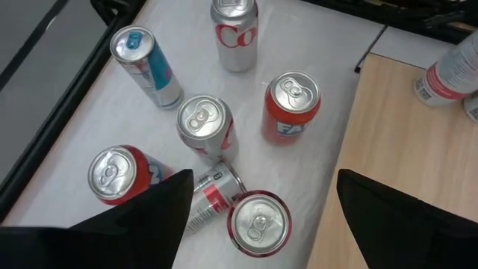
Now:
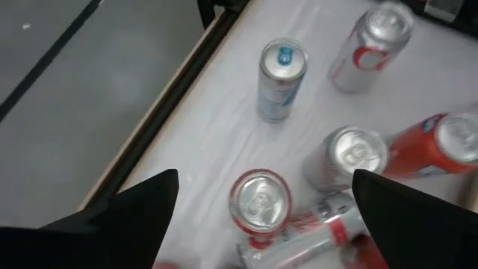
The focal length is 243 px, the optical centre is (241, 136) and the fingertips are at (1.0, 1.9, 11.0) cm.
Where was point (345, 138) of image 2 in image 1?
[190, 106]
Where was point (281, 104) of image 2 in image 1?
[156, 88]
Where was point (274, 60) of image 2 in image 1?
[124, 46]
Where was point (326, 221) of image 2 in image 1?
[202, 189]
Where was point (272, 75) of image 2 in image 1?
[126, 60]
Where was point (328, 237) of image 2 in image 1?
[209, 204]
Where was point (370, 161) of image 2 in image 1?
[212, 122]
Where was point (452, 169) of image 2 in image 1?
[295, 119]
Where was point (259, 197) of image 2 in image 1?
[107, 168]
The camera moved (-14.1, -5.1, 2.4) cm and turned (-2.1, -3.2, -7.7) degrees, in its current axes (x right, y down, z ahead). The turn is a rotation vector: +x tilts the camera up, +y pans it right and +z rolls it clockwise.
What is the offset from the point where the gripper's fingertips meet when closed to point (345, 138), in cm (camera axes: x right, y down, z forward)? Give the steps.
Same point in image 1: (190, 106)
Lens distortion: small
Without the rotation = (190, 106) rotated by (2.1, 3.2, 7.7) degrees = (209, 92)
Shift in x = 209 - 345 = -136 px
Pixels from centre = 209 - 241 = -32 px
Depth = (focal length * move right - pixels from centre * move ahead) / shift = (243 * (-14.1) - (-32) * 2.4) / (-136) = (-3426.3 - (-76.8)) / (-136) = -3349.5 / (-136) = 24.6 cm
Right of the camera = (x - centre x) * depth / focal length = (345 - 241) * 24.6 / 243 = 10.5 cm
Down from the camera = (y - centre y) * depth / focal length = (138 - 136) * 24.6 / 243 = 0.2 cm
From the fingertips = (right, down, depth) - fingertips = (10.5, 0.2, 24.6) - (1.0, 1.9, 11.0) = (9.5, -1.7, 13.6) cm
If I closed now, would that point be between the fingertips? no
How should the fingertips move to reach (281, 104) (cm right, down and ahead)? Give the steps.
Same point in image 1: (156, 88)
Lens distortion: small
Without the rotation = (156, 88) rotated by (2.1, 3.2, 7.7) degrees = (178, 70)
Shift in x = 178 - 281 = -103 px
Pixels from centre = 178 - 241 = -63 px
Depth = (focal length * move right - pixels from centre * move ahead) / shift = (243 * (-14.1) - (-63) * 2.4) / (-103) = (-3426.3 - (-151.2)) / (-103) = -3275.1 / (-103) = 31.8 cm
Right of the camera ≈ 5.4 cm
Down from the camera ≈ -4.2 cm
From the fingertips = (right, down, depth) - fingertips = (5.4, -4.2, 31.8) - (1.0, 1.9, 11.0) = (4.4, -6.1, 20.8) cm
If I closed now, would that point be between the fingertips? no
